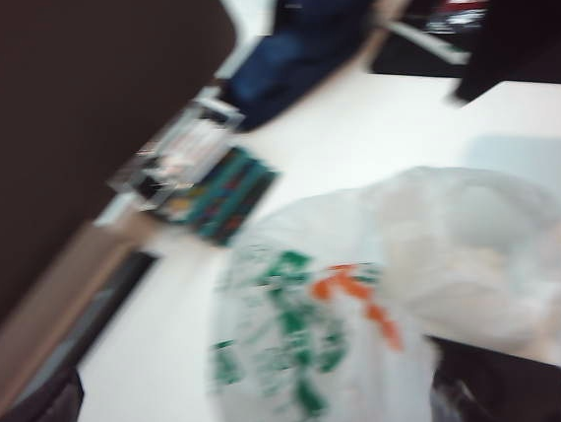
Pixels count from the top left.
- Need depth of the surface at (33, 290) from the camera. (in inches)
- Around 23.4 inches
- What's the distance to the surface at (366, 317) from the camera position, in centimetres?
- Around 20.0 centimetres
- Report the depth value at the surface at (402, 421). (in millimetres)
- Around 177 millimetres
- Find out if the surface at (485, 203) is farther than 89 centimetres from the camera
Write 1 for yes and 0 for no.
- 0
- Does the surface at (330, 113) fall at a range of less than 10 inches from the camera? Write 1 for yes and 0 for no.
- 0
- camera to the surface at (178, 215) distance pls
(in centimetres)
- Around 57.2 centimetres
